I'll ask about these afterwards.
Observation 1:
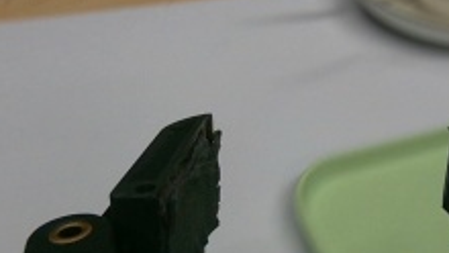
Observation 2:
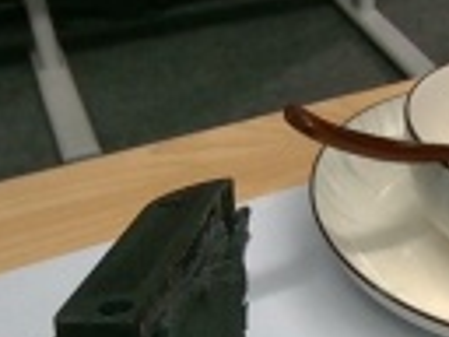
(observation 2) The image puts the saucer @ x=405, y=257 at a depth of 33 centimeters.
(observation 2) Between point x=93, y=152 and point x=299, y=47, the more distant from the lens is point x=299, y=47.
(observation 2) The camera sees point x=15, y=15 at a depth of 202 centimeters.
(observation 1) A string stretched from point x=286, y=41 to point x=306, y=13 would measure 5 centimeters.
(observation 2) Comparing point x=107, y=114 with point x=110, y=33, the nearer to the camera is point x=107, y=114.
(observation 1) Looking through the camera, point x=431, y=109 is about 29 centimeters away.
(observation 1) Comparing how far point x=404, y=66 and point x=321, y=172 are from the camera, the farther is point x=404, y=66.
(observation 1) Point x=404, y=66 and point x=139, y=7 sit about 23 centimeters from each other.
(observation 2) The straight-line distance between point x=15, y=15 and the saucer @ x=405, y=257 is 183 centimeters.
